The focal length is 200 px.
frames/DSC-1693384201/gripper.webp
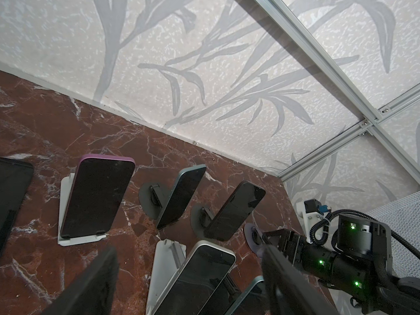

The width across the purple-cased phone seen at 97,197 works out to 73 millimeters.
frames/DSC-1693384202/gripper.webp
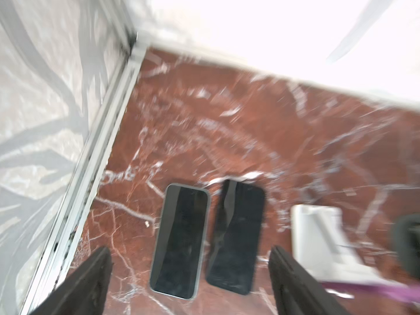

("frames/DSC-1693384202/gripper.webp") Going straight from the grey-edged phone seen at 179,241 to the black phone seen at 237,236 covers 88 millimeters.
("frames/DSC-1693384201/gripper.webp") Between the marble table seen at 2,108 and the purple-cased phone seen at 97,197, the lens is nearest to the purple-cased phone.
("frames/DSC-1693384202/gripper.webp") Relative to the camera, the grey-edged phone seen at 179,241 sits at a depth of 299 millimeters.
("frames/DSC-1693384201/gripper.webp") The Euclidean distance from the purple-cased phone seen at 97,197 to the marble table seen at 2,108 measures 264 millimeters.
